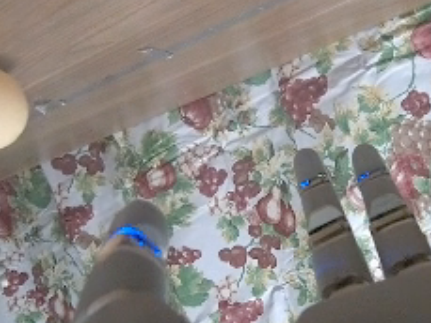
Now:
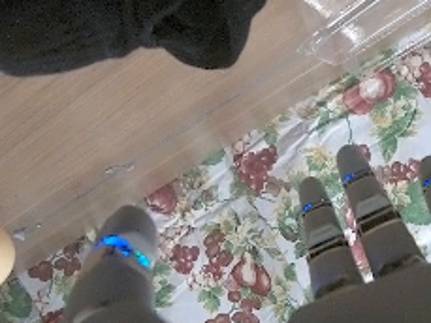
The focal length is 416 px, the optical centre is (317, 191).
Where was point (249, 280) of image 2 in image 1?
[273, 217]
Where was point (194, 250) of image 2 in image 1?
[221, 174]
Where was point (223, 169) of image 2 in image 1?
[265, 92]
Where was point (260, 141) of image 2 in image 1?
[311, 68]
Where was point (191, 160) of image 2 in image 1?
[233, 72]
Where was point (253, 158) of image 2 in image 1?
[299, 86]
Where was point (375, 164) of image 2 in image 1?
out of view
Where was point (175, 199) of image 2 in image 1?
[210, 116]
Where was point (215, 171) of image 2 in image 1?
[257, 93]
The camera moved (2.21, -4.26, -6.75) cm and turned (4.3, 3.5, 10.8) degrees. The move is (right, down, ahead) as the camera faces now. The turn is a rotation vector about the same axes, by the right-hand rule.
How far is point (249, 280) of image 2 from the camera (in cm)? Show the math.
Same point in image 1: (273, 217)
Lens distortion: small, but non-square pixels can throw off triangulation
Depth ≈ 84.1 cm
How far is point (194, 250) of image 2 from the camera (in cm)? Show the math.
Same point in image 1: (221, 174)
Lens distortion: small, but non-square pixels can throw off triangulation
Depth ≈ 85.2 cm
